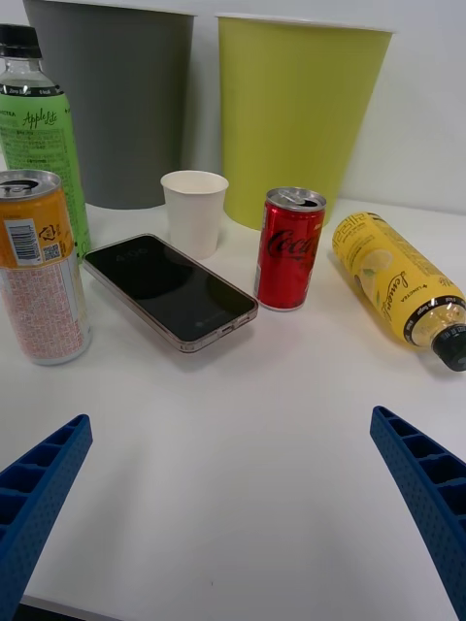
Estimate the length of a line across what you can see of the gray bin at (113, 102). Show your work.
Actual size ≈ 22.9 cm
Edge pixels: (92, 205), (109, 7)
Apparent size = sqrt((109 - 92)^2 + (205 - 7)^2) = 199 px
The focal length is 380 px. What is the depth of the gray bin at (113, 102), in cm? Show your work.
Depth = focal length * actual size / apparent size = 380 * 22.9 / 199 = 43.7 cm
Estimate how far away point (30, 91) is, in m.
0.30
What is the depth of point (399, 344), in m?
0.34
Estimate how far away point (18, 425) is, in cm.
24.5
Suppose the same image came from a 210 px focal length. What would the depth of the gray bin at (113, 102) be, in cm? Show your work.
Depth = focal length * actual size / apparent size = 210 * 22.9 / 199 = 24.2 cm
